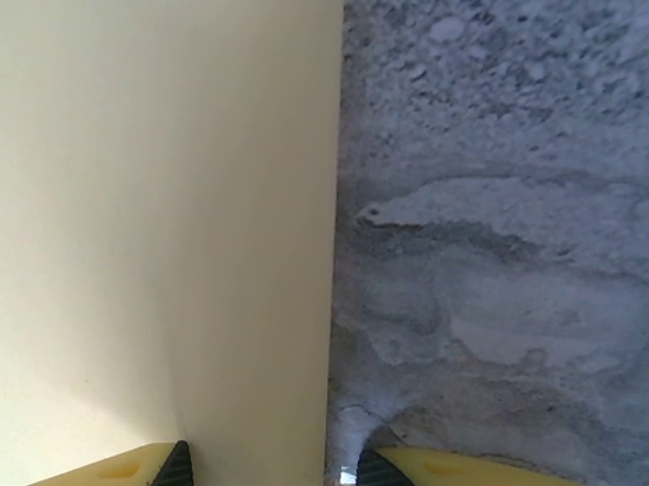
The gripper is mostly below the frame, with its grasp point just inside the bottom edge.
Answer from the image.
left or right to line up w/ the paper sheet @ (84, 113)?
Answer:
The paper sheet @ (84, 113)? left.
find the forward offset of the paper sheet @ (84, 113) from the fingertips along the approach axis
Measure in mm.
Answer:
It's 8 mm.
